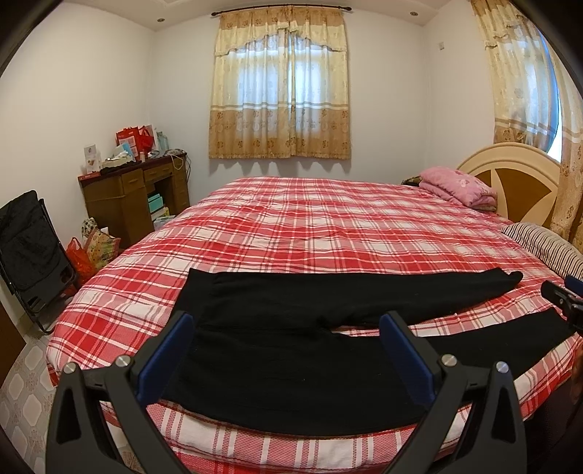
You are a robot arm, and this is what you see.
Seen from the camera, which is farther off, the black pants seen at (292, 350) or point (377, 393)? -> In this photo, of the black pants seen at (292, 350) and point (377, 393), the more distant one is the black pants seen at (292, 350).
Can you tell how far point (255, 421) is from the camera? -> Measured from the camera, point (255, 421) is 19.0 centimetres away.
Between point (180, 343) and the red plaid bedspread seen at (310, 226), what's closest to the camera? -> Checking point (180, 343) against the red plaid bedspread seen at (310, 226), the one with less depth is point (180, 343).
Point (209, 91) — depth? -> From where the picture was taken, point (209, 91) is about 189.1 centimetres away.
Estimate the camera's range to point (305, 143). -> The camera is separated from point (305, 143) by 208.2 centimetres.
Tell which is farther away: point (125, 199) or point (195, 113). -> Of point (125, 199) and point (195, 113), the more distant from the viewpoint is point (195, 113).
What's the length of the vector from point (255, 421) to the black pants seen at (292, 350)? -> The straight-line distance between point (255, 421) and the black pants seen at (292, 350) is 11.3 centimetres.
